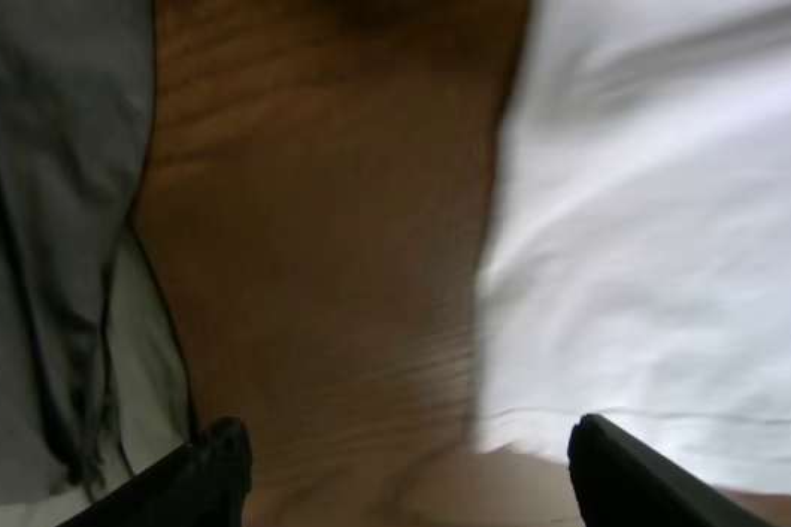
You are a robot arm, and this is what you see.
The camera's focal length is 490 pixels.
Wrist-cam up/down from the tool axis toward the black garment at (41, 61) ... Up
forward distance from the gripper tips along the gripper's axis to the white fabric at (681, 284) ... 13.1cm
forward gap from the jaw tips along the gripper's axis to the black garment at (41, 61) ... 16.3cm
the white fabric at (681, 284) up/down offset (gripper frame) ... 3.4cm down
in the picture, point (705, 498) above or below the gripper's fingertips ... Below
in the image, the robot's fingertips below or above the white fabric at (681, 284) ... Below
